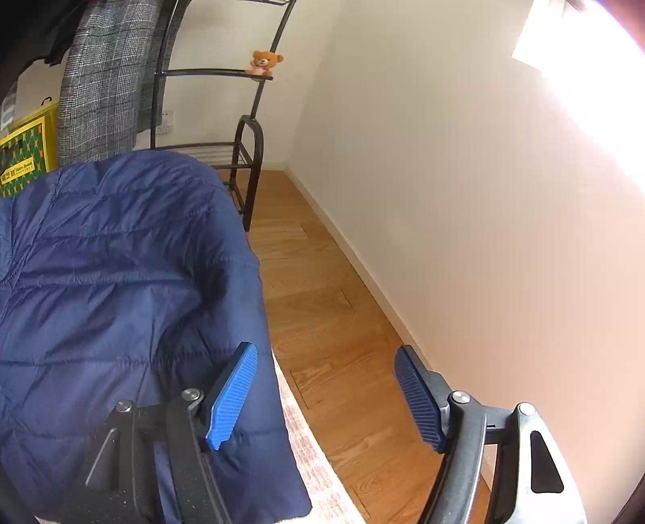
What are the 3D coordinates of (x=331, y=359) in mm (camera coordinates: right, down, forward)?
(21, 228, 692)

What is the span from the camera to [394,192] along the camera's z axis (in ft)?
2.481

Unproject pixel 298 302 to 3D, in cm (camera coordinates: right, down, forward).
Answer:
(-8.0, 7.2, 77.9)

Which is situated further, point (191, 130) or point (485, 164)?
point (191, 130)

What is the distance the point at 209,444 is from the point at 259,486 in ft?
0.246

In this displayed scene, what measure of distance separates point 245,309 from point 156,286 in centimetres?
6.8

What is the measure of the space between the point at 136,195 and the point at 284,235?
79.1 cm

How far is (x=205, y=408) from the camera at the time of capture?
2.56 inches

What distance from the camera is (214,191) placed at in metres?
0.211

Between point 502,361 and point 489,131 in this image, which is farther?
point 502,361

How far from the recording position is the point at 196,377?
120mm

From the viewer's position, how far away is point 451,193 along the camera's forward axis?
597mm

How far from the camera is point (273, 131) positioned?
111.3 centimetres

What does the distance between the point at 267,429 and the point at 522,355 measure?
2.229 ft

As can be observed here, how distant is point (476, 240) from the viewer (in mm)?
565

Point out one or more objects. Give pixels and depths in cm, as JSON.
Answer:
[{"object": "white wall", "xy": [464, 202], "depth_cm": 57.2}]

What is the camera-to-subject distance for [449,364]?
68.8cm

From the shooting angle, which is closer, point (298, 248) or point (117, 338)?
point (117, 338)
